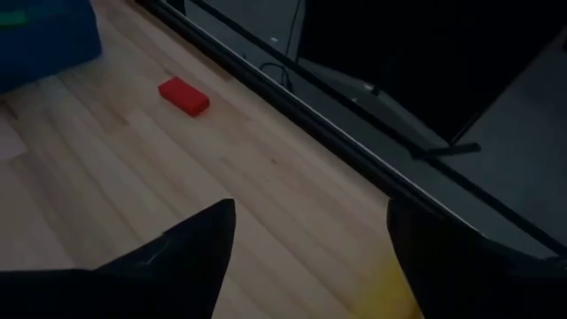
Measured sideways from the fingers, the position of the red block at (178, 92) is 15 centimetres left.
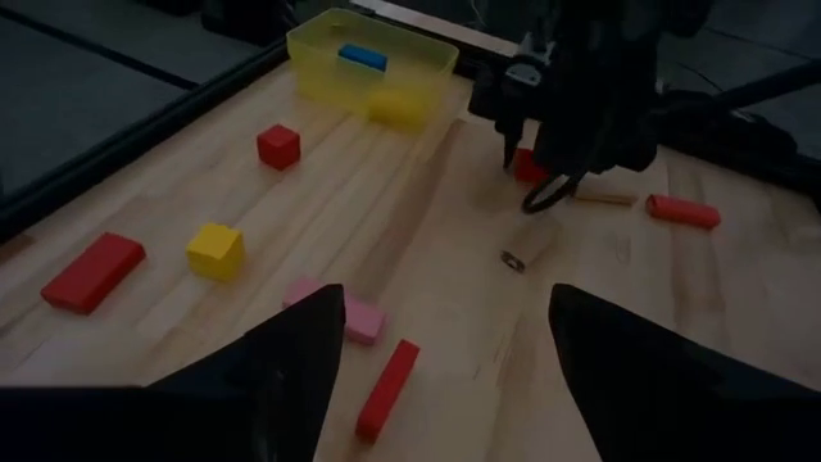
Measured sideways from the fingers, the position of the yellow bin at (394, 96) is 3 centimetres left.
